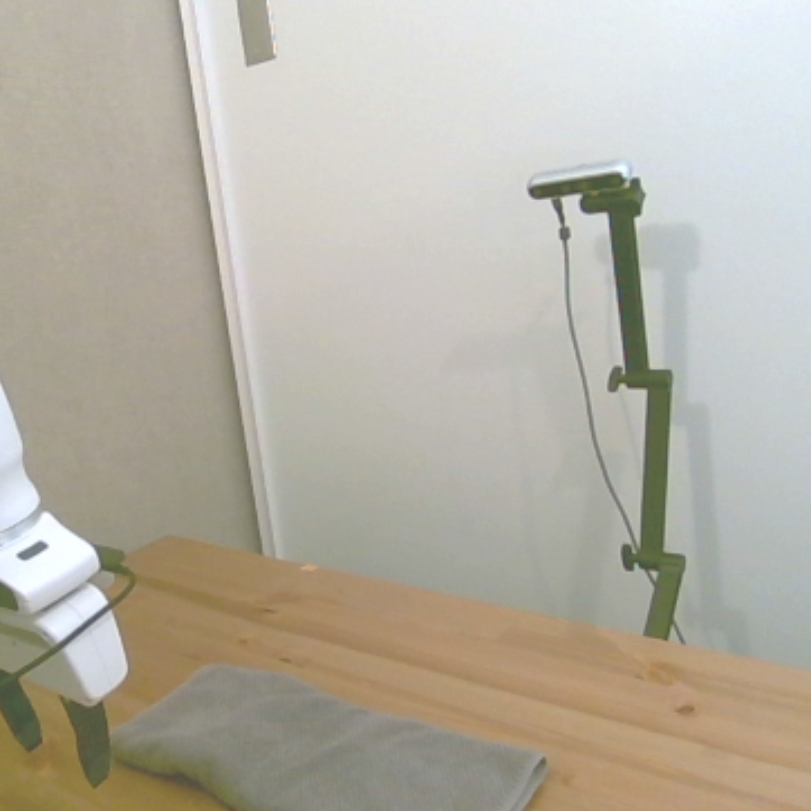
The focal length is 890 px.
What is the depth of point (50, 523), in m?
0.64
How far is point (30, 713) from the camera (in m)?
0.73
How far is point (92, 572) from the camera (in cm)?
61.1
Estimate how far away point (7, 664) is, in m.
0.67
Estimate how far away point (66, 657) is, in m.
0.59
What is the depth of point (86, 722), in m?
0.65
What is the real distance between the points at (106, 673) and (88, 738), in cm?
8.2
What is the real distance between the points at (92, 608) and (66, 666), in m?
0.04
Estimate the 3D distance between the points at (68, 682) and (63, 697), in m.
0.04
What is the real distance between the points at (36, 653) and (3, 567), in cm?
7.5
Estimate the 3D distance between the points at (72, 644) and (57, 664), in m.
0.04
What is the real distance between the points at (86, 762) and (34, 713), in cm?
9.2
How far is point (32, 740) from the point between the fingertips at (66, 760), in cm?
4.0
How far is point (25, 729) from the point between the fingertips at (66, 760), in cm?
4.5
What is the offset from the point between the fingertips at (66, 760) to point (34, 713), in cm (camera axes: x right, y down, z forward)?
-3.1, -3.1, 2.1
